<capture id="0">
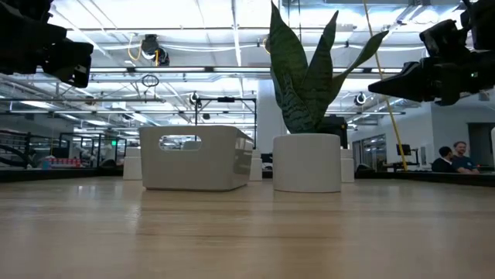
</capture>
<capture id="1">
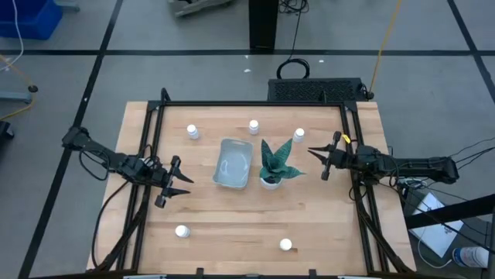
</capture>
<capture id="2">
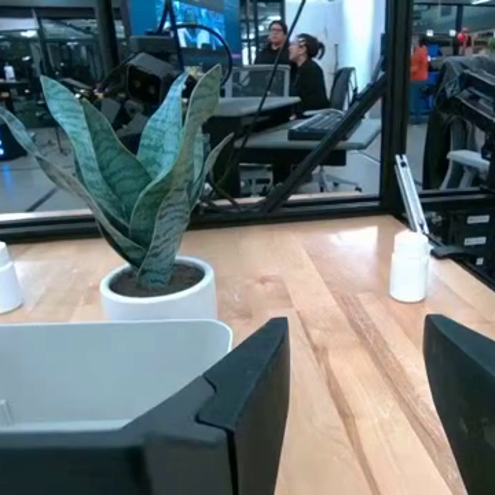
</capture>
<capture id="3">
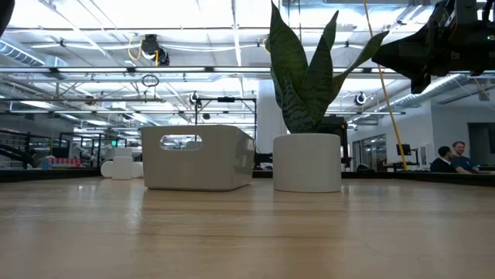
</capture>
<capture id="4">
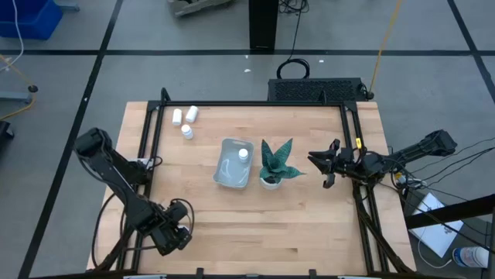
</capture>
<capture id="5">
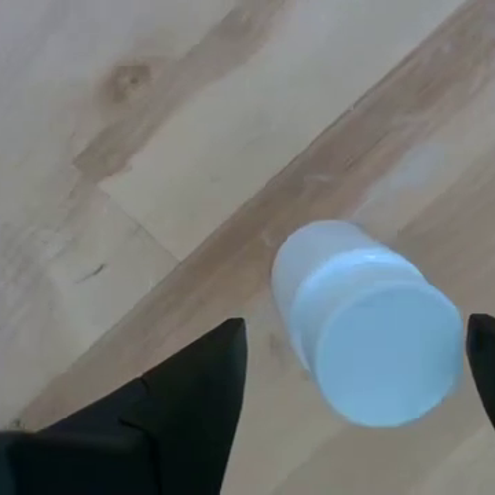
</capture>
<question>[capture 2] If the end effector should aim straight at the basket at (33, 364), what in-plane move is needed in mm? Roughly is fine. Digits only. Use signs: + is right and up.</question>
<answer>-202, -121</answer>
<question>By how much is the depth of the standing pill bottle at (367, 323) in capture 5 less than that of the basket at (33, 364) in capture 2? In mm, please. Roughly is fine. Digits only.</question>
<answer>206</answer>
